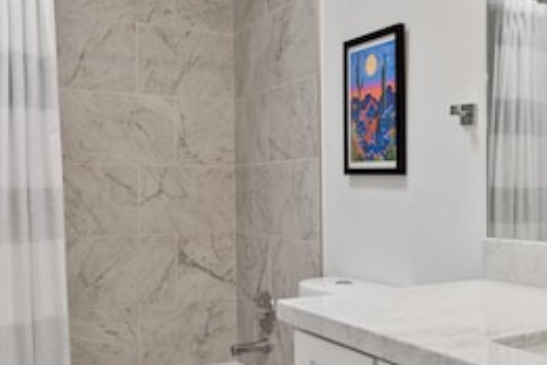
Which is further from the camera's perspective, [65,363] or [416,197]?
[65,363]

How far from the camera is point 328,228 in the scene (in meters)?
2.34

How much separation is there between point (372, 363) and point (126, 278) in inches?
79.9

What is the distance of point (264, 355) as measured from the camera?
9.00ft

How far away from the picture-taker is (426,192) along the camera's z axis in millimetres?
1811

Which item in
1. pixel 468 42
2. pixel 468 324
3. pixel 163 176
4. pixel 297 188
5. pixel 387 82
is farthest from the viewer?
pixel 163 176

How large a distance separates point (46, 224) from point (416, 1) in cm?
137

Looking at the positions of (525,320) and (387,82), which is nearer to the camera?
(525,320)

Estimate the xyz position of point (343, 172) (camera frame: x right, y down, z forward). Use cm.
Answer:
(25, -4, 224)

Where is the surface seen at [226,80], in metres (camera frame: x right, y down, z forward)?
(-0.21, -0.49, 3.16)

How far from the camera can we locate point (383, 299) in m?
1.32

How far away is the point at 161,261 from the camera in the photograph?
2997 mm

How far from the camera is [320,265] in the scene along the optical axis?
239 cm

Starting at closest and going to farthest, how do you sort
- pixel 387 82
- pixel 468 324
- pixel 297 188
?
1. pixel 468 324
2. pixel 387 82
3. pixel 297 188

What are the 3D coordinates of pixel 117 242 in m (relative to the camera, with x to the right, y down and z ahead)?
(-0.65, 0.27, 2.91)

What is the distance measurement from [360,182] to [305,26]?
725 millimetres

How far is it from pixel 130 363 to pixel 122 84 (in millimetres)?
1217

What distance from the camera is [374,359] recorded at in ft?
3.43

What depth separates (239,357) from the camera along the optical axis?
301 centimetres

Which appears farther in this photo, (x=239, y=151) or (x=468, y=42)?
(x=239, y=151)

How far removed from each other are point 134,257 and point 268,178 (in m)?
0.69

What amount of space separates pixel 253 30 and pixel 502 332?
224 cm

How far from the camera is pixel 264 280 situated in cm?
284
